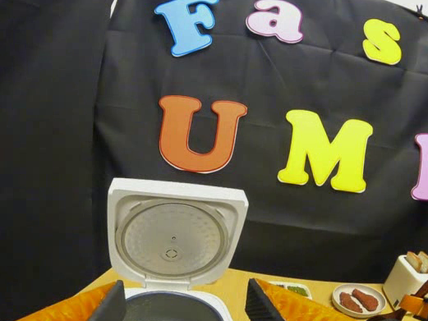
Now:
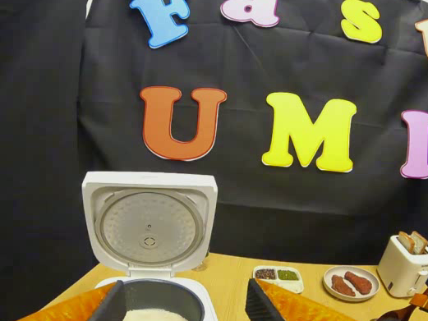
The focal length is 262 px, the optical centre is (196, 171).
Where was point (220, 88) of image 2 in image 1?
[241, 101]
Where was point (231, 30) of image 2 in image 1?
[255, 44]
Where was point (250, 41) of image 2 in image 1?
[274, 56]
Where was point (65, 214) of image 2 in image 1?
[73, 219]
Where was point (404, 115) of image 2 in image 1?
[418, 138]
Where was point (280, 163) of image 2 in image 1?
[295, 181]
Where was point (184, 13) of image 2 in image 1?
[209, 23]
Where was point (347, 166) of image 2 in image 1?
[360, 186]
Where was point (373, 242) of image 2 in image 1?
[381, 262]
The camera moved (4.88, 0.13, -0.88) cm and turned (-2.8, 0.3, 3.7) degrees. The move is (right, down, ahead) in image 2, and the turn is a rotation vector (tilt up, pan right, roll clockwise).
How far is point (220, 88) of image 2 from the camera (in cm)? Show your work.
Match in image 1: (241, 101)
Lens distortion: too large to triangulate
Depth by eye: about 85.0 cm
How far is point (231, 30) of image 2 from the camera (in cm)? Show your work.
Match in image 1: (255, 44)
Lens distortion: too large to triangulate
Depth by eye: about 80.9 cm
